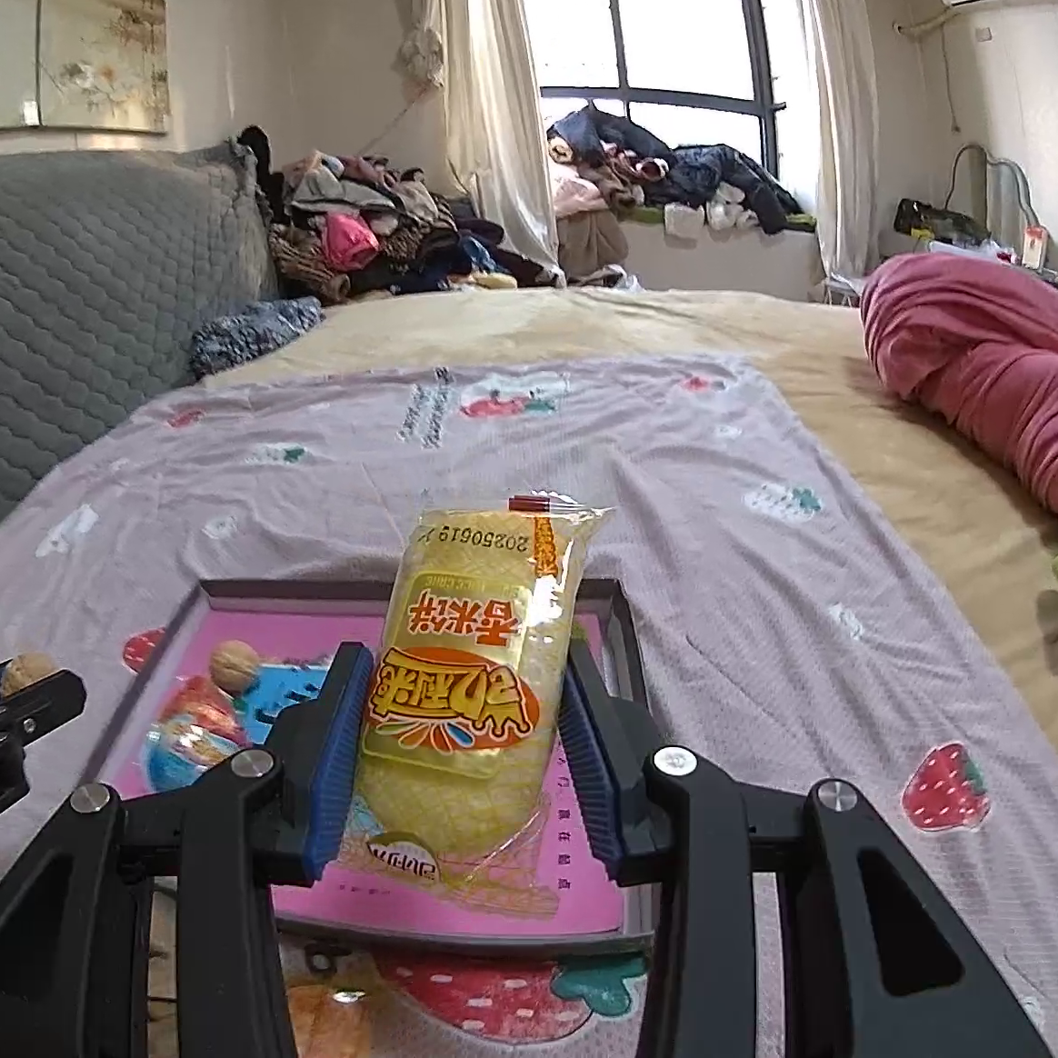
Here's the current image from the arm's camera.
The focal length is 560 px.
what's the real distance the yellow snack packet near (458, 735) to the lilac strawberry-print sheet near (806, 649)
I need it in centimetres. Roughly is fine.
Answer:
around 31 cm
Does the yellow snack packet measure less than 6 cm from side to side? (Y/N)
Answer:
Y
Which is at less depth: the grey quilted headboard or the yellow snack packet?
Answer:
the yellow snack packet
